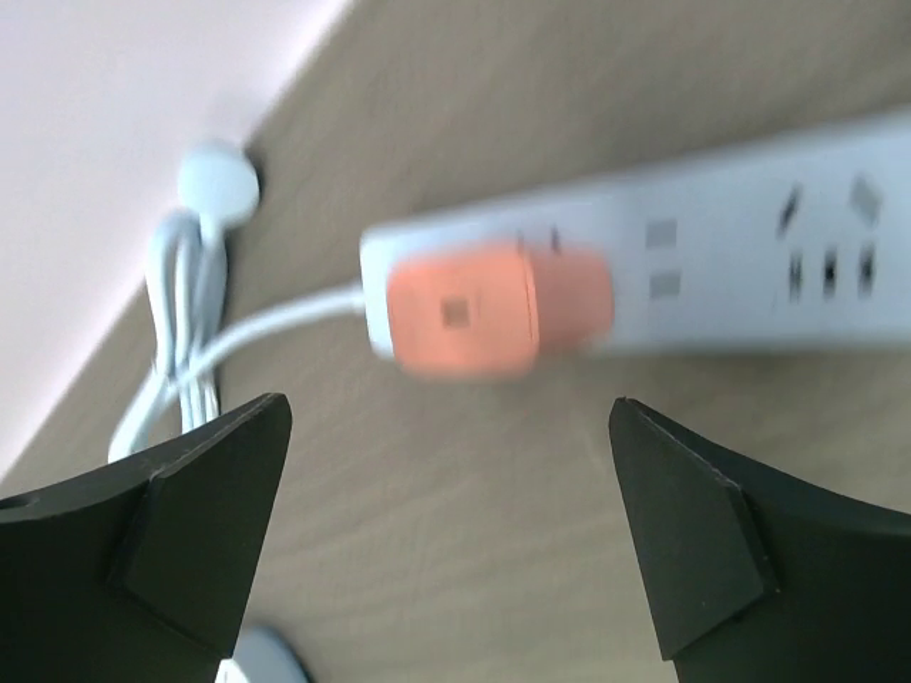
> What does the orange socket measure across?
0.03 m
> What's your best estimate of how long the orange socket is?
0.06 m
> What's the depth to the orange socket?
0.12 m
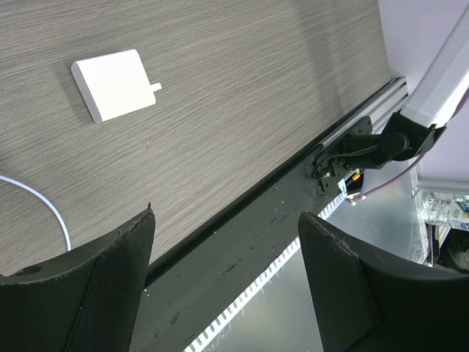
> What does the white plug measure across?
0.06 m
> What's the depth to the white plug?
0.26 m
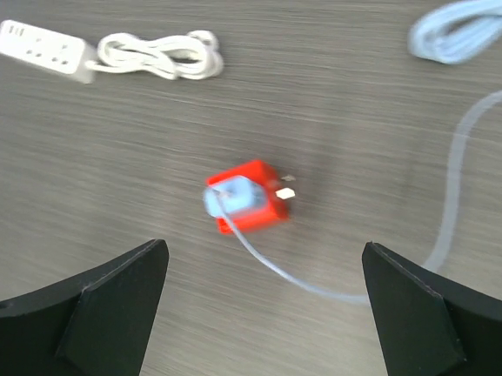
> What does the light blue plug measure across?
0.03 m
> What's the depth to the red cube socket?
0.32 m
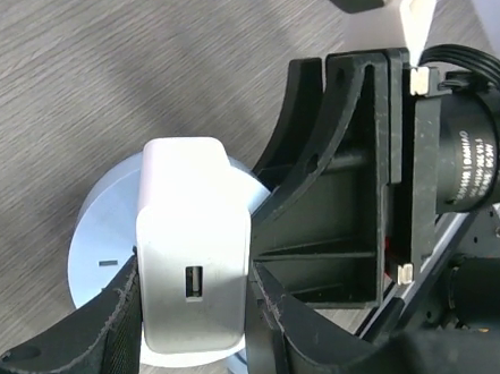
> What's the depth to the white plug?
0.12 m
